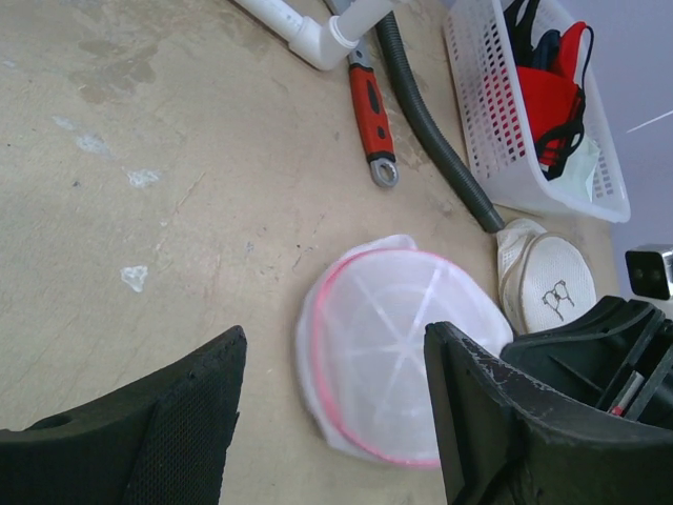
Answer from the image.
Of the spot at (148,196) and the spot at (406,169), the one nearer the lens is the spot at (148,196).
From the look of it, the spot at (649,201) is 80.0 cm from the camera.
In the depth comparison of the spot at (323,308) and the spot at (516,475), the closer one is the spot at (516,475).
The distance from the camera to the spot at (562,268) is 56.6 cm.
